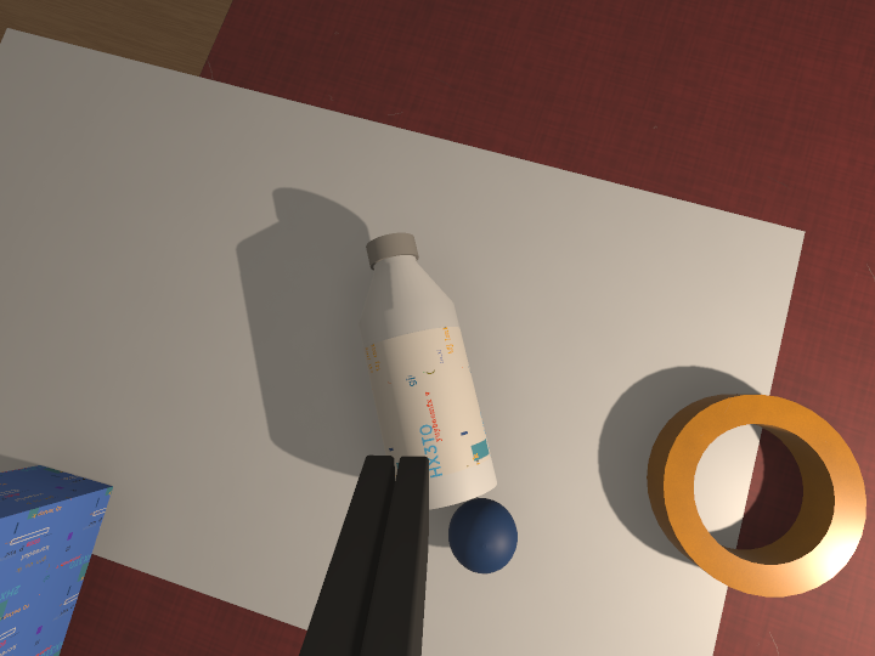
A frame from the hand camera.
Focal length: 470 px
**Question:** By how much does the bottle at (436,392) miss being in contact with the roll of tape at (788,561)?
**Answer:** About 9.4 cm.

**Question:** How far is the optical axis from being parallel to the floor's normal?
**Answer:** About 8 degrees.

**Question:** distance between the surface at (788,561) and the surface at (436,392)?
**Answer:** About 21.5 cm.

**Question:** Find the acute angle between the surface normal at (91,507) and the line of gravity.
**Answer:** About 90 degrees.

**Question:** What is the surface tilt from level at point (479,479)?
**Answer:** About 44 degrees.

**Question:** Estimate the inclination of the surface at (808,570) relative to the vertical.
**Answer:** About 90 degrees.

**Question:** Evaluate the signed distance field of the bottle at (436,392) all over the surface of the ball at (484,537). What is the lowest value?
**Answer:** About 0.9 cm.

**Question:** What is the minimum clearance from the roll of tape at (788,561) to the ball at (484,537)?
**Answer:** About 8.4 cm.

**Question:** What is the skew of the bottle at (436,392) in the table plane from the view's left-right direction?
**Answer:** About 77 degrees.

